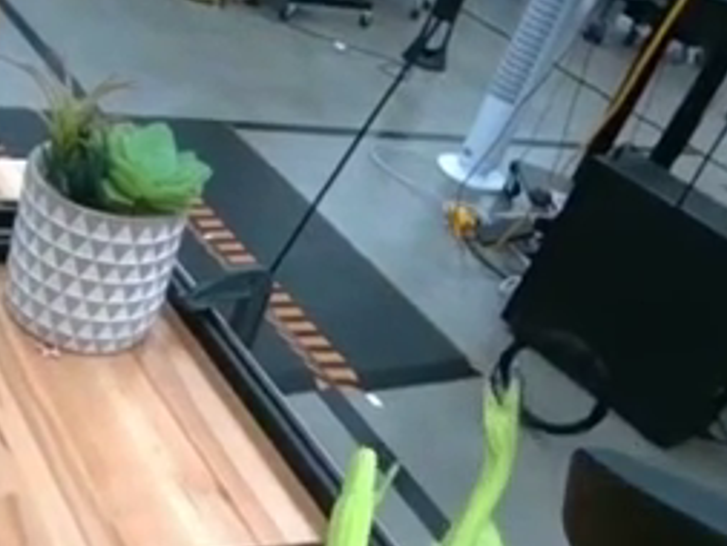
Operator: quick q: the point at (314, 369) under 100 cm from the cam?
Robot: No
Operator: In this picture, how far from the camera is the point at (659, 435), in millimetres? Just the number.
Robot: 2601
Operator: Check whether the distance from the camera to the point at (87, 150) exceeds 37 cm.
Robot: Yes
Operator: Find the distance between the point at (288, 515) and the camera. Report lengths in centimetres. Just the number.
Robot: 65.2
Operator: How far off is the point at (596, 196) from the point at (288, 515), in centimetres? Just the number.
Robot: 212.1
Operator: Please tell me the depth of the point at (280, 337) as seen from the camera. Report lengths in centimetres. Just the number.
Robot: 237.7
